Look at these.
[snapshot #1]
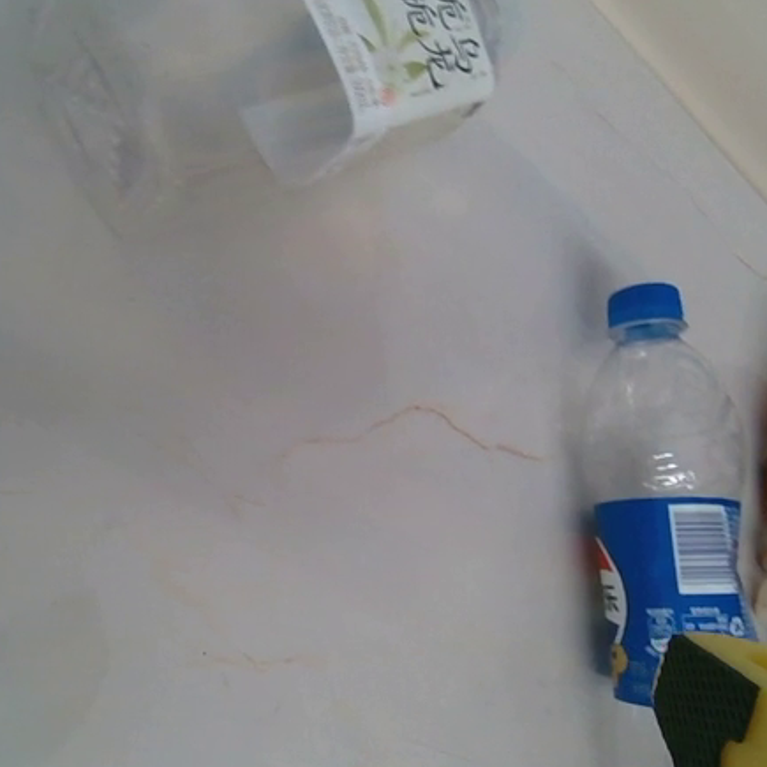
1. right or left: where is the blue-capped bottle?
Right.
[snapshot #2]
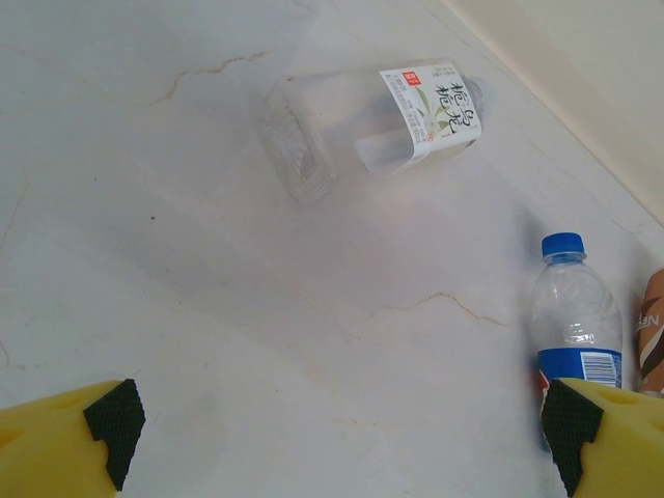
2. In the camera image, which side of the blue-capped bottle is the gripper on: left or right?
Left.
